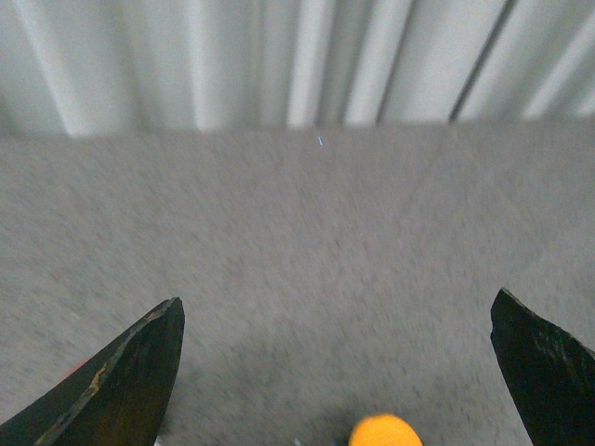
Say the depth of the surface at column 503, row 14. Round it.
43 cm
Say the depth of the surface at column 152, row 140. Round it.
43 cm
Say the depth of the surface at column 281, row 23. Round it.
41 cm
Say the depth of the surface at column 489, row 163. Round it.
48 cm
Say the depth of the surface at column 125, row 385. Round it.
7 cm
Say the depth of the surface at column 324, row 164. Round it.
44 cm
